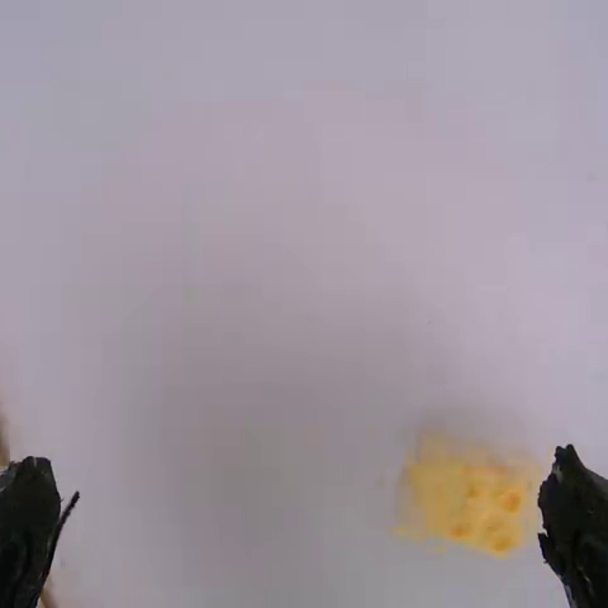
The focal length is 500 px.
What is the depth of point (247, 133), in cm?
24.2
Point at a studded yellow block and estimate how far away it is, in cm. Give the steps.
Location: (470, 498)
Edge pixels: (463, 545), (474, 442)
Apparent size = sqrt((474 - 463)^2 + (545 - 442)^2) = 104 px
True size ≈ 4.3 cm
Distance = focal length * true size / apparent size = 500 * 4.3 / 104 = 20.7 cm
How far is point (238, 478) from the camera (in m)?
0.242
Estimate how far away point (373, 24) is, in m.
0.228
